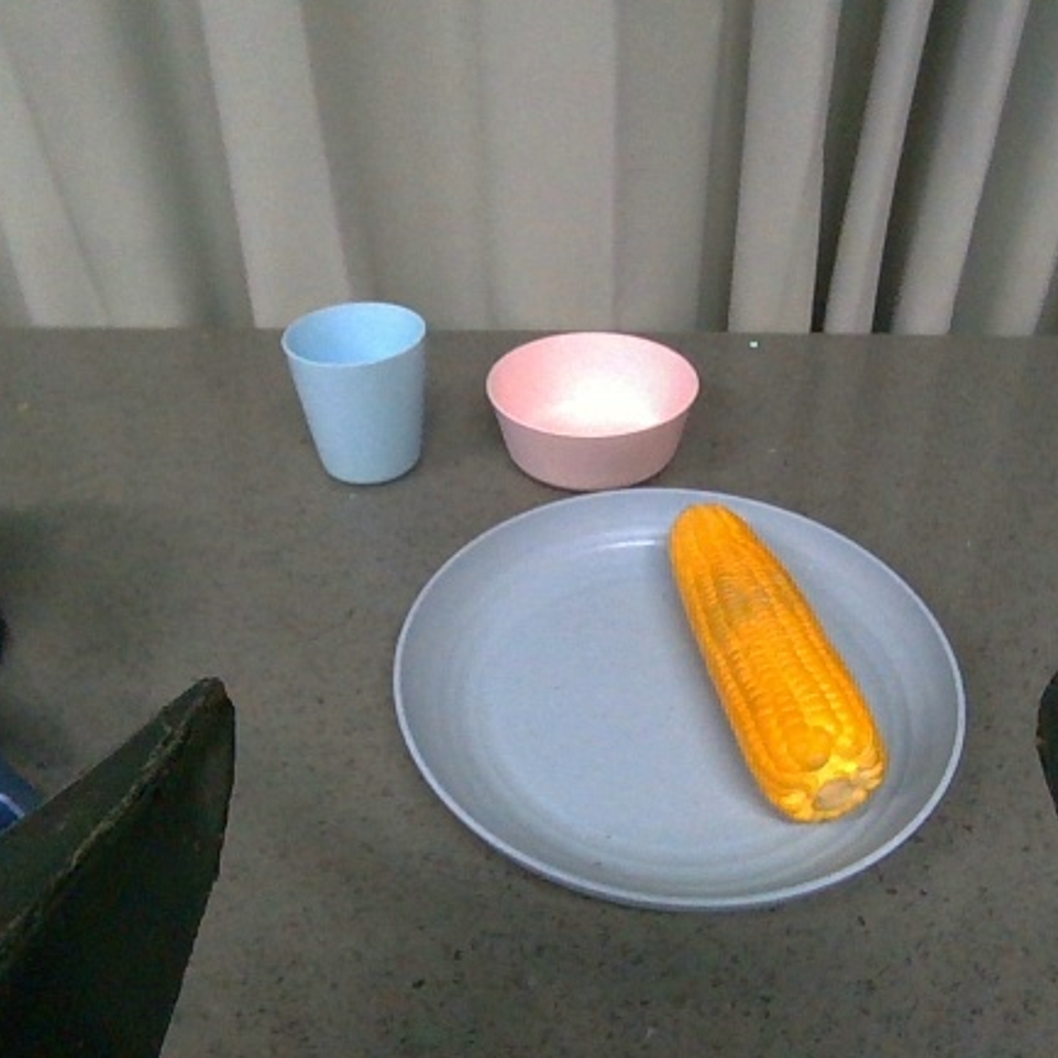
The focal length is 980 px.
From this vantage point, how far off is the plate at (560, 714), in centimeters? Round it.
40 centimeters

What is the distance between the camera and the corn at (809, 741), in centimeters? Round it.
33 centimeters

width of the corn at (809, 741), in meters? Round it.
0.05 meters

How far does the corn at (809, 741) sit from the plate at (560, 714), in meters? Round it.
0.11 meters

